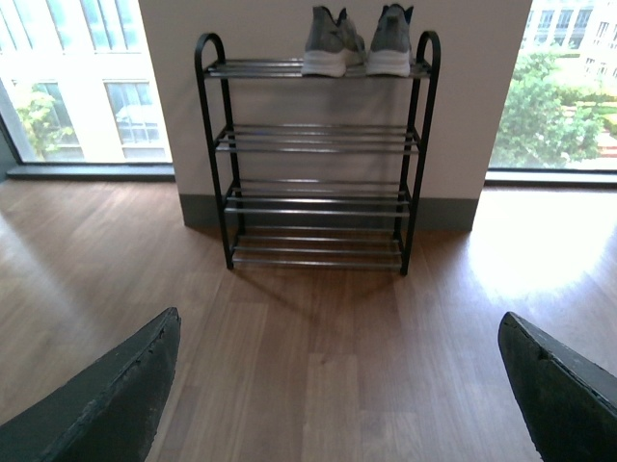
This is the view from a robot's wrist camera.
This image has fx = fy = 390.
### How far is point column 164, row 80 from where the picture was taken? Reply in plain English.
The camera is 996 millimeters from point column 164, row 80.

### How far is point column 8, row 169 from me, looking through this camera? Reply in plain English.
I'd estimate 1534 millimeters.

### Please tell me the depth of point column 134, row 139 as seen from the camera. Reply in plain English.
Approximately 1537 millimeters.

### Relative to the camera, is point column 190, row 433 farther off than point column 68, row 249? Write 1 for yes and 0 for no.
0

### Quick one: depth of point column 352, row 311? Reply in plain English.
Point column 352, row 311 sits about 861 millimeters away.

